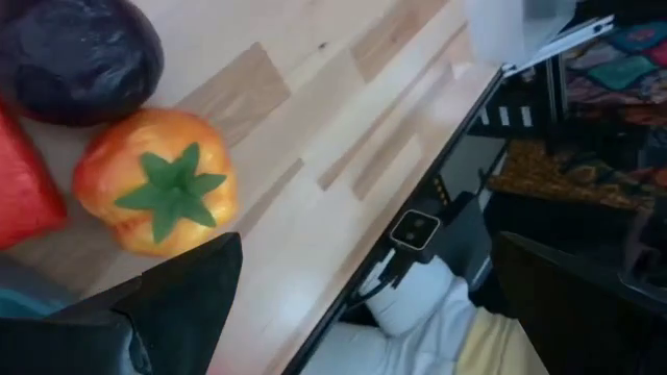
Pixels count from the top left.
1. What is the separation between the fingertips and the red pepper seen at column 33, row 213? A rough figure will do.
15 cm
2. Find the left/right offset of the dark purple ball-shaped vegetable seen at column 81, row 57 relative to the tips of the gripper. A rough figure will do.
11 cm to the left
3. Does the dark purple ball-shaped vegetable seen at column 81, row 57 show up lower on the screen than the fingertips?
nope
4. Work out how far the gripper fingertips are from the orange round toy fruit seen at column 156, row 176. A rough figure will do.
11 cm
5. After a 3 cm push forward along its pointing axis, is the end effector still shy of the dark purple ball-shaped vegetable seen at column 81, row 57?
yep
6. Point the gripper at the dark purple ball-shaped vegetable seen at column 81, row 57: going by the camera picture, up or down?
up
